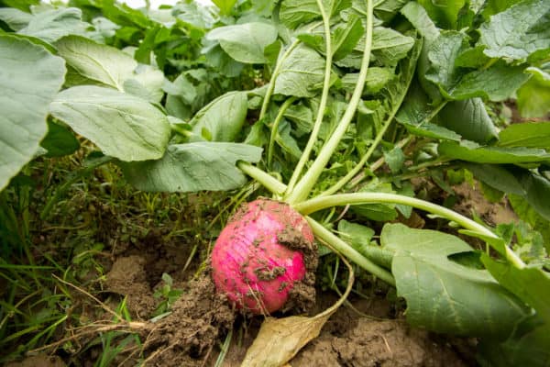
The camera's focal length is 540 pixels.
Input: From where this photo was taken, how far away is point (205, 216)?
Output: The camera is separated from point (205, 216) by 54.2cm.
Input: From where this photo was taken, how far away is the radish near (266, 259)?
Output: The camera is separated from the radish near (266, 259) by 41.4cm.
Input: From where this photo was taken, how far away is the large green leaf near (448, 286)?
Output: The camera is separated from the large green leaf near (448, 286) by 37.6cm.
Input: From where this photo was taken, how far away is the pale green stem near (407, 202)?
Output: The camera is separated from the pale green stem near (407, 202) by 42.6cm.
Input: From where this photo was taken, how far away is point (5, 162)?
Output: The camera is separated from point (5, 162) by 30.3cm.
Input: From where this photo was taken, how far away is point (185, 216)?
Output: The camera is separated from point (185, 216) by 52.7cm.
